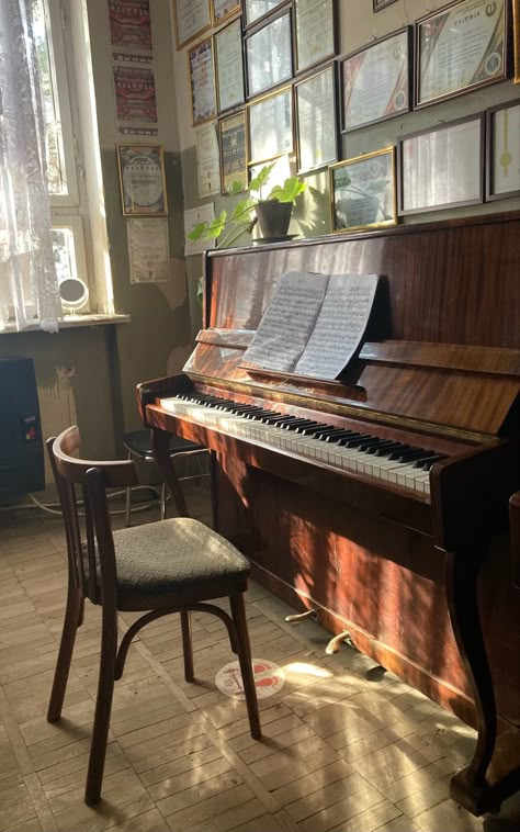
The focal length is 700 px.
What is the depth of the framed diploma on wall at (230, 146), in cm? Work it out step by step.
Opposite edges: (228, 116), (231, 192)
Actual size ≈ 34.7 cm
Size in pixels = √((231 − 228)² + (192 − 116)²) = 76 px
Distance from the camera = focal length × actual size ÷ size in pixels = 700 × 34.7 ÷ 76 = 319.6 cm
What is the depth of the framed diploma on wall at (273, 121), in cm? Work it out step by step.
Opposite edges: (269, 95), (271, 159)
Actual size ≈ 26.4 cm
Size in pixels = √((271 − 269)² + (159 − 95)²) = 64 px
Distance from the camera = focal length × actual size ÷ size in pixels = 700 × 26.4 ÷ 64 = 288.8 cm
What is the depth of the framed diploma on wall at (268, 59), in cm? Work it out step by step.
Opposite edges: (289, 9), (249, 97)
Actual size ≈ 38.7 cm
Size in pixels = √((289 − 249)² + (97 − 9)²) = 97 px
Distance from the camera = focal length × actual size ÷ size in pixels = 700 × 38.7 ÷ 97 = 279.3 cm
